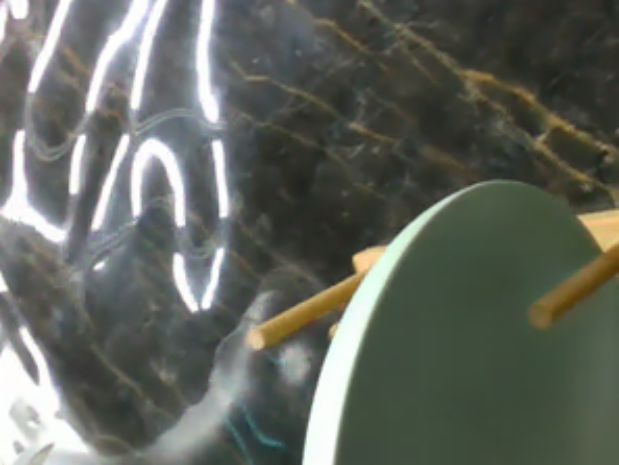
Identify whichever of the point at (155, 393) and the point at (478, 340) lies farther from the camera. -> point at (155, 393)
What's the camera's distance to the point at (588, 80) (millimetres)? -> 365
Please identify which of the point at (46, 407) and the point at (201, 40) is nearest the camera. -> point at (201, 40)
